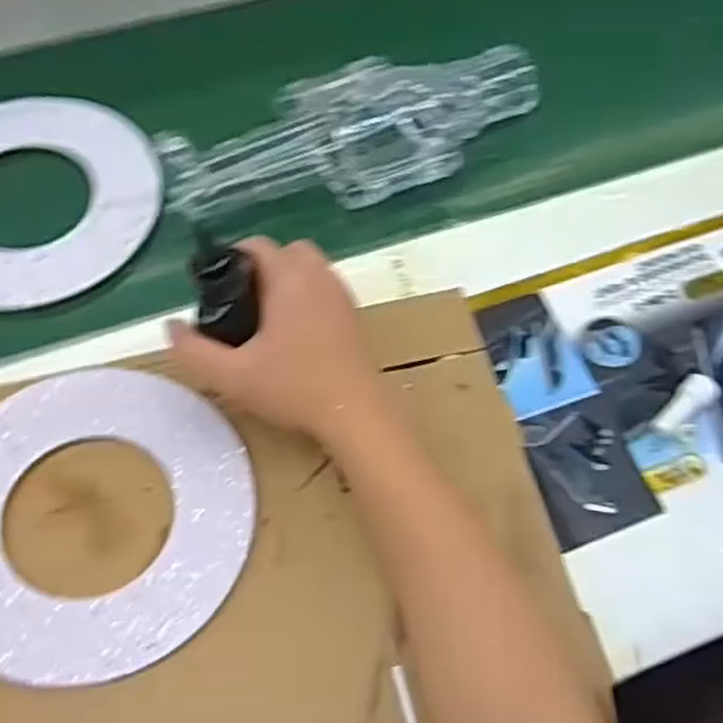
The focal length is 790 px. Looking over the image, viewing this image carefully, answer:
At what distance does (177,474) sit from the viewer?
0.49m

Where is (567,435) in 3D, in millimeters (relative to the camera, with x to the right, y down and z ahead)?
(139, 50, 519)

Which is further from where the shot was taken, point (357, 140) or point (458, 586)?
point (357, 140)

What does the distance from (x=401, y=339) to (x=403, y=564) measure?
6.84 inches

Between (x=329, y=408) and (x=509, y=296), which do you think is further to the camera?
(x=509, y=296)

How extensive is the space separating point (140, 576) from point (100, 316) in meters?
0.20

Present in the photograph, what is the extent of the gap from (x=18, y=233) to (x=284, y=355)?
270 mm

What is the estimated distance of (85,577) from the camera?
1.528 ft

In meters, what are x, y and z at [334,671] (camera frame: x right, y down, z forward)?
(-0.017, 0.191, 0.472)

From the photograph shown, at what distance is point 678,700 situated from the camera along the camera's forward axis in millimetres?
1068

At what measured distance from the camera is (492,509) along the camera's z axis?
491mm

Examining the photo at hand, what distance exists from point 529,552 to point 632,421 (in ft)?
0.40

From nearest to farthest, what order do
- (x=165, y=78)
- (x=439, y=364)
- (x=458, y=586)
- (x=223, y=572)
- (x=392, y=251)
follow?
(x=458, y=586)
(x=223, y=572)
(x=439, y=364)
(x=392, y=251)
(x=165, y=78)

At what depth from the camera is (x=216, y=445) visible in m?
0.50

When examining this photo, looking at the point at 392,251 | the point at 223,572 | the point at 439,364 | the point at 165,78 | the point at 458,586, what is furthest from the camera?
the point at 165,78

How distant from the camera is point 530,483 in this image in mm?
498

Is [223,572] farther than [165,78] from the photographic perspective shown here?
No

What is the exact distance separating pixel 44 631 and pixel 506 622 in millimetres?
262

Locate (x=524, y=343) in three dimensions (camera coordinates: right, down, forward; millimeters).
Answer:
(116, -12, 558)

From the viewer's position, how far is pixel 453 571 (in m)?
0.41

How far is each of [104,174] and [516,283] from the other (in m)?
0.33

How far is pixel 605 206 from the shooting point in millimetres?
614

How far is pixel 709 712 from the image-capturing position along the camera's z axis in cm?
104.9
